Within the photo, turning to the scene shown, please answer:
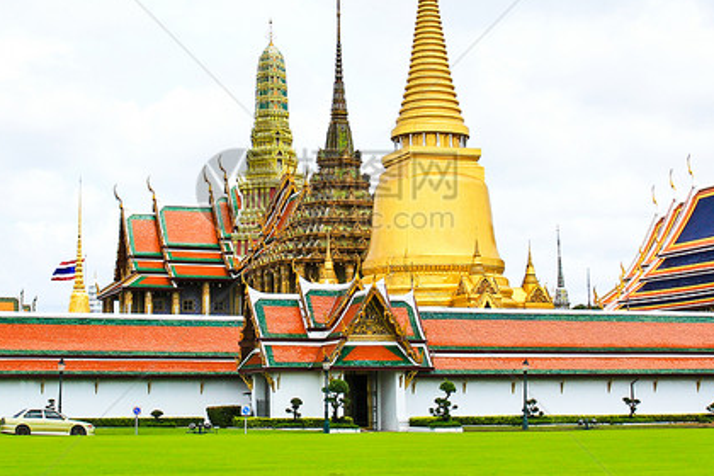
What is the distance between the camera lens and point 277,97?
77476 millimetres

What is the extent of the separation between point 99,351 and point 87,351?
13.9 inches

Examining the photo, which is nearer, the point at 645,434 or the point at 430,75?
the point at 645,434

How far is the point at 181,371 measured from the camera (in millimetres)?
39152

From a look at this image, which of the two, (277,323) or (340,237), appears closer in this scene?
(277,323)

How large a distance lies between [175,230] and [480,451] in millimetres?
43651

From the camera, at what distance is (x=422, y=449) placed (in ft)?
74.9

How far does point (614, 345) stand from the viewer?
41938 mm

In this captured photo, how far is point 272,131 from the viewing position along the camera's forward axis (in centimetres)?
7642

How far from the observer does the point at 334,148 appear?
203ft

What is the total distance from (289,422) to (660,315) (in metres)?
15.3

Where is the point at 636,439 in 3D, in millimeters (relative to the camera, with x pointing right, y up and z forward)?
(5727, -4122, 26876)

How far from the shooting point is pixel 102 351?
3845 cm

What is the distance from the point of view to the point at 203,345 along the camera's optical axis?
4036 centimetres

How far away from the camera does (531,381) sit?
40501 mm

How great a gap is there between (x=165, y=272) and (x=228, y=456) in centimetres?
4320

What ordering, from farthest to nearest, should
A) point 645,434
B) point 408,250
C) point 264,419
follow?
1. point 408,250
2. point 264,419
3. point 645,434

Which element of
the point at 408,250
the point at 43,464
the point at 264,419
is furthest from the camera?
the point at 408,250

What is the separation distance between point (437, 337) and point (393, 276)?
43.3ft

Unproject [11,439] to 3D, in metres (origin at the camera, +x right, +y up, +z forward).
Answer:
(-7.37, -4.29, 27.64)

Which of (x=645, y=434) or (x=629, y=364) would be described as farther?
(x=629, y=364)

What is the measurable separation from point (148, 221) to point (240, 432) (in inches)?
1294

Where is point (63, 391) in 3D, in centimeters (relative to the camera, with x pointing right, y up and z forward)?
(-854, -448, 3775)
